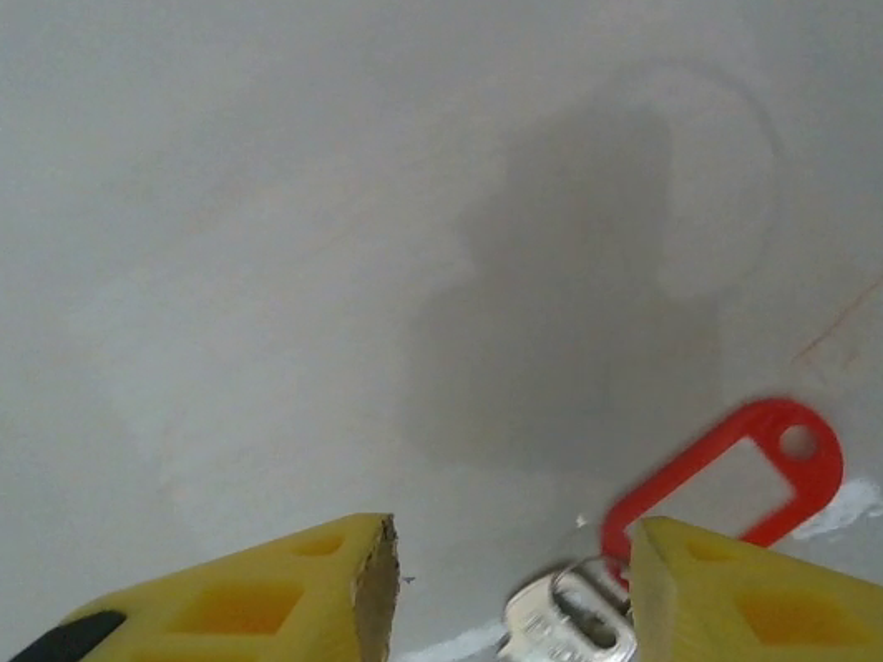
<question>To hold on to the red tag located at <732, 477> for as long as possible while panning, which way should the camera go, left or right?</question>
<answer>right</answer>
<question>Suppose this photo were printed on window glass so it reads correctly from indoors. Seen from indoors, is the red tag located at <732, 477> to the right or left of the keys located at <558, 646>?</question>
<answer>right</answer>
